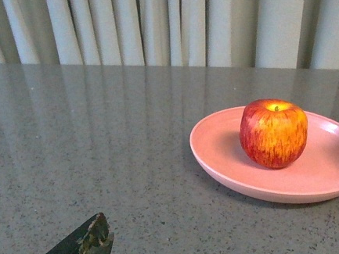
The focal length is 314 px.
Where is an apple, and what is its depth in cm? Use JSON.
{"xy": [274, 133], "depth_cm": 29.9}
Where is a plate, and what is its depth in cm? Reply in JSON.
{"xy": [323, 174], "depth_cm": 32.9}
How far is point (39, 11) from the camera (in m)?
0.68
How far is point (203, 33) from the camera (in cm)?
67.9
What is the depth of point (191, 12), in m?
0.65
